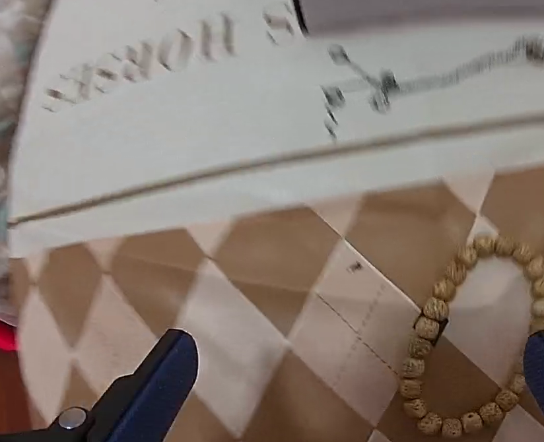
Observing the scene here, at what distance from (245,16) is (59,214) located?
0.16m

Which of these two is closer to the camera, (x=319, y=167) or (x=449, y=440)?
(x=449, y=440)

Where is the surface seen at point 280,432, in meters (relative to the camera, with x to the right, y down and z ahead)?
(0.000, 0.090, 0.158)

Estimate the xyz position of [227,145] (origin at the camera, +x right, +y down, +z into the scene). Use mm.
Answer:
(-23, -37, 197)

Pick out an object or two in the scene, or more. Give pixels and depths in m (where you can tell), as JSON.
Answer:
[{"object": "silver chain necklace", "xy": [422, 81]}, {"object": "cream printed panel", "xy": [158, 117], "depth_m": 0.214}, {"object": "beaded bracelet", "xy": [472, 338]}, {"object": "tan-and-cream diamond-pattern cloth", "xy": [237, 315], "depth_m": 0.175}]

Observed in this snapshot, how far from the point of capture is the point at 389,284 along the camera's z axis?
0.16 metres

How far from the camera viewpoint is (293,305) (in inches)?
6.67

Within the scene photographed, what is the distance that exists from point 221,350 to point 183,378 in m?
0.06

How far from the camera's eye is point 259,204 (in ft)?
0.61

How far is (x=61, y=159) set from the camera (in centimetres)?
22.7

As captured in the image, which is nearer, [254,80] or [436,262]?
[436,262]

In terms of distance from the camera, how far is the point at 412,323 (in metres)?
0.15

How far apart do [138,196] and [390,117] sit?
5.18 inches

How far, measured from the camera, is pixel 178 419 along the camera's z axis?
0.17m

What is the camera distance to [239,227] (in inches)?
7.26

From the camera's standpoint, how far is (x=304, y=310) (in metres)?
0.17

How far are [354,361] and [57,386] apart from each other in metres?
0.17
